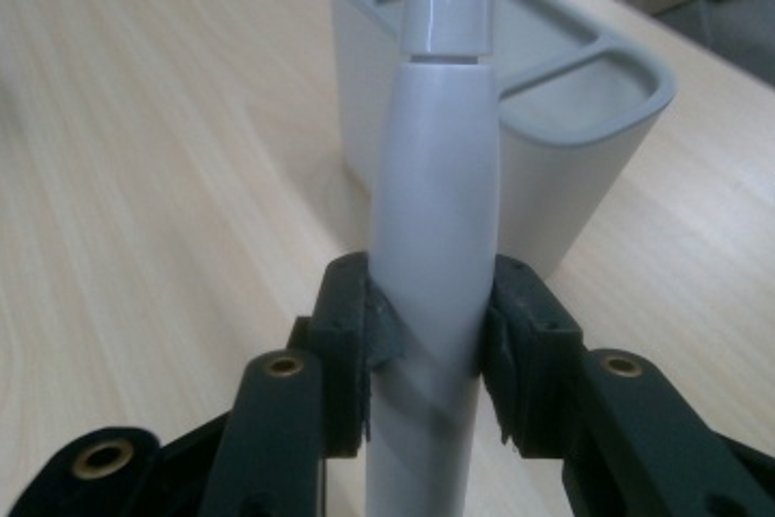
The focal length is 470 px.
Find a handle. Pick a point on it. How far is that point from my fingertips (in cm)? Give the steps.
Where the fingertips would meet: pixel (417, 285), depth ≈ 11.2 cm
Handle: pixel (433, 248), depth ≈ 8.4 cm
Forward = object depth − fingertip depth = 8.4 − 11.2 = -2.8 cm
Right of the fingertips ≈ 0.1 cm
Down from the fingertips ≈ -0.8 cm
Total distance = √(forward² + right² + down²) = √((-2.8)² + 0.1² + (-0.8)²) = 2.9 cm
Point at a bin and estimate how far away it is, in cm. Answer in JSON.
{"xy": [558, 138], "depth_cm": 14.8}
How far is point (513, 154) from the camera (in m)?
0.157
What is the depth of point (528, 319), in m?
0.077
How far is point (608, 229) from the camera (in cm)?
27.7
